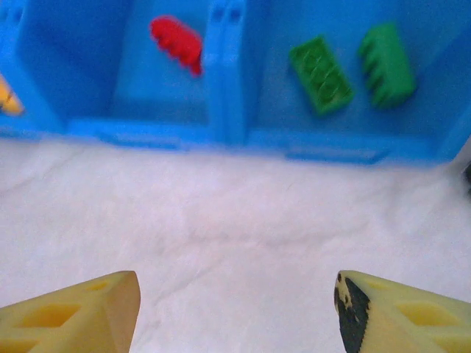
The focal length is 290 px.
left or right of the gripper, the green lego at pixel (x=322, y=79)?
right
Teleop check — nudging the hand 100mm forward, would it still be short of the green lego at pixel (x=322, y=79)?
yes
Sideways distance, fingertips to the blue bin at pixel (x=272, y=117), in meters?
right by 0.035
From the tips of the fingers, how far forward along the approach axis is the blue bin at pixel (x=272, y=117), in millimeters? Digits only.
198
